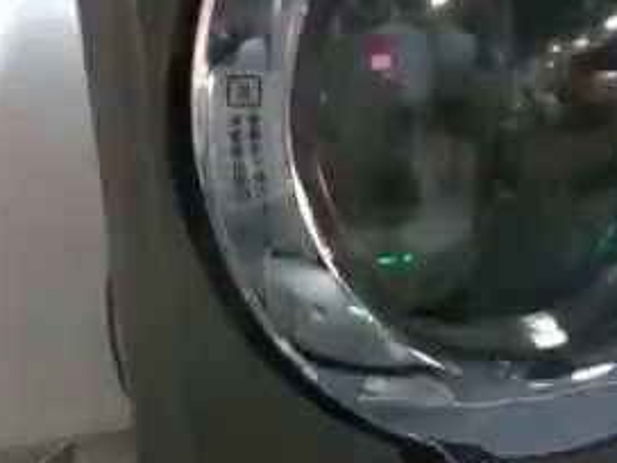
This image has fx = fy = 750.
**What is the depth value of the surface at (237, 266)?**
52.5cm

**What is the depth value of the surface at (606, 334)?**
61.6cm

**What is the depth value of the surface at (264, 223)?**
52.1cm

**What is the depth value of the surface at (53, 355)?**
142.7cm

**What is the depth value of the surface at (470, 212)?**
63.5cm

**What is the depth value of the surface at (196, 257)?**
55.0cm

